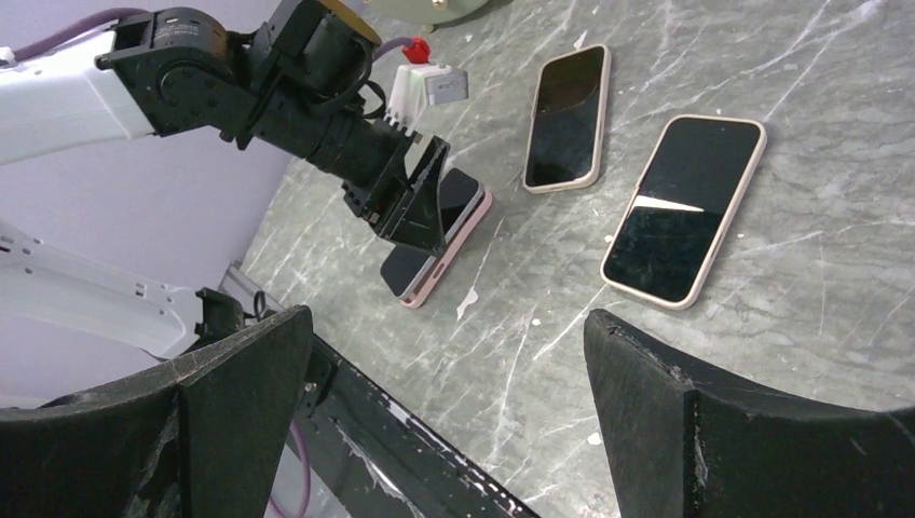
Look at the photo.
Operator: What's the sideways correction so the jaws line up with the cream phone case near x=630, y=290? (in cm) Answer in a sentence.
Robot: The TCP must translate sideways to align with the cream phone case near x=630, y=290, by 13.1 centimetres right.
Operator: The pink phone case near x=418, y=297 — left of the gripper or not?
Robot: Yes
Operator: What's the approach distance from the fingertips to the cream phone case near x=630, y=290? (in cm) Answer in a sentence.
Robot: For the fingertips to be even with the cream phone case near x=630, y=290, the arm must advance 12.9 centimetres.
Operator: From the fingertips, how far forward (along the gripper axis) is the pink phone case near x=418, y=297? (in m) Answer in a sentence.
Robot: Moving straight along its axis, the tool tip reaches the level of the pink phone case near x=418, y=297 after 0.206 metres.
